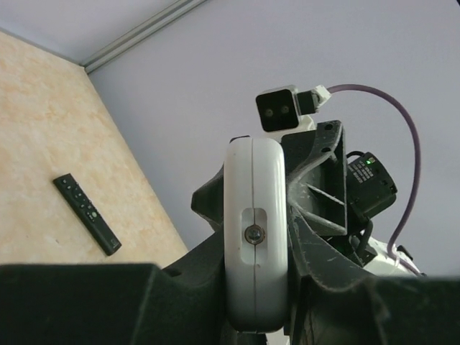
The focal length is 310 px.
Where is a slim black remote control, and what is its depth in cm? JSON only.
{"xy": [68, 187], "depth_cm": 49.7}
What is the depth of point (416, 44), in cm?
81.0
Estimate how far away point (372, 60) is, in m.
0.819
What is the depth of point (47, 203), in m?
0.455
